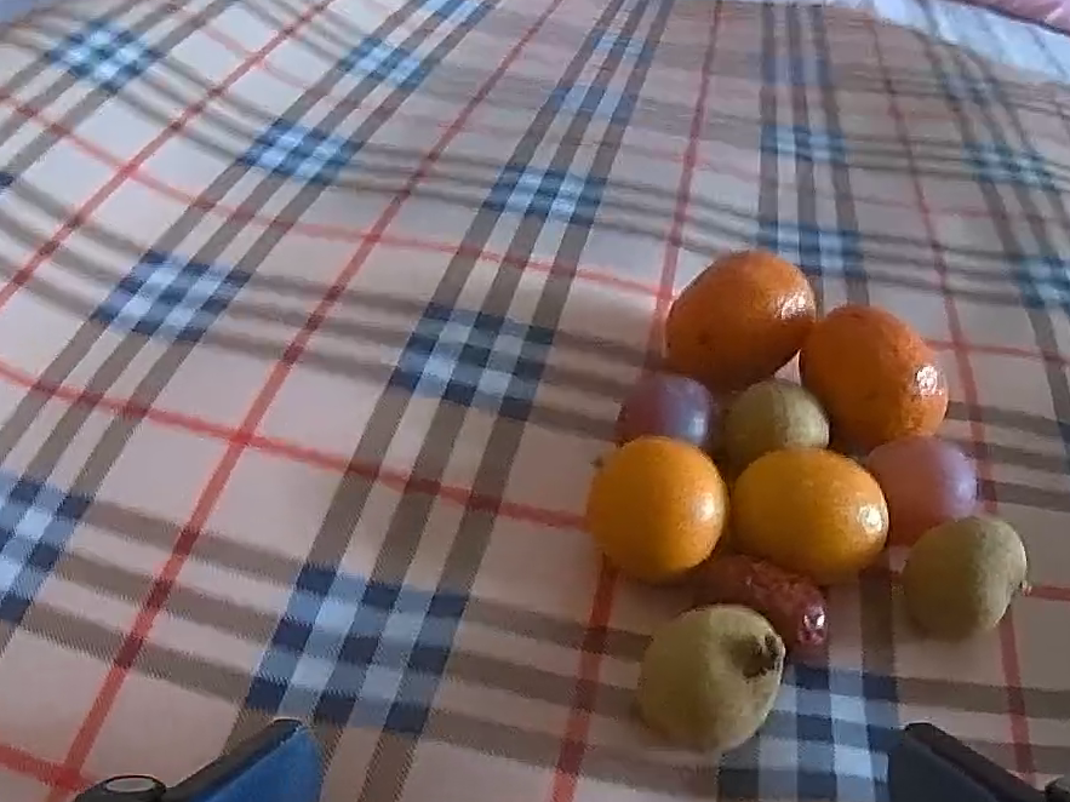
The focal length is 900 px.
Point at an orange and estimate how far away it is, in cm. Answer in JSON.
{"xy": [733, 328], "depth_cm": 23.6}
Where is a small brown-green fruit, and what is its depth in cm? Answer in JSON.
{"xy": [707, 685], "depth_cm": 16.9}
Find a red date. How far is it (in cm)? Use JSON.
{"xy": [780, 596], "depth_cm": 19.3}
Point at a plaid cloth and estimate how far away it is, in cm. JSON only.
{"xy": [161, 378], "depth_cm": 22.9}
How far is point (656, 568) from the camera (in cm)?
19.8
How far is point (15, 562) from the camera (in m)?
0.183
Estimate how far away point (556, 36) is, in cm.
45.1
